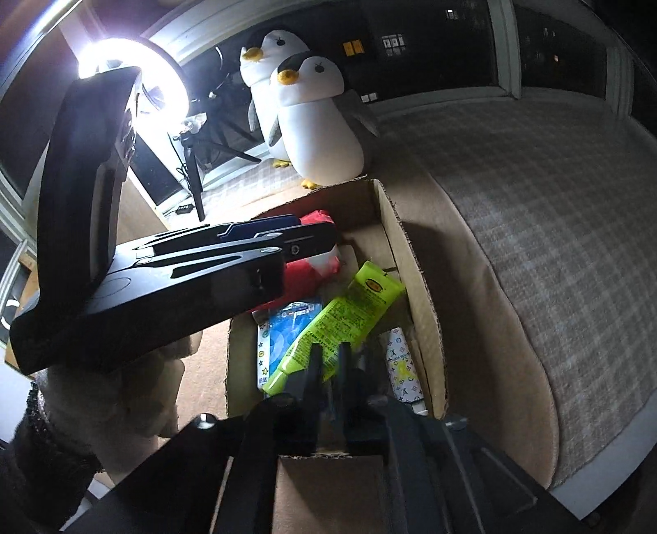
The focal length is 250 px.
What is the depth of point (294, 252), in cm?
12.7
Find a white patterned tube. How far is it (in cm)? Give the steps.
Pixel: (403, 370)
Edges: (388, 377), (416, 369)
Span in the image = sqrt((416 - 388)^2 + (377 - 369)^2) = 29 px
Real span ≈ 2.4 cm
Depth = focal length * real span / span in the image = 250 * 2.4 / 29 = 20.7 cm
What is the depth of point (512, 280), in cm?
22.0
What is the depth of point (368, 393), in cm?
8.7
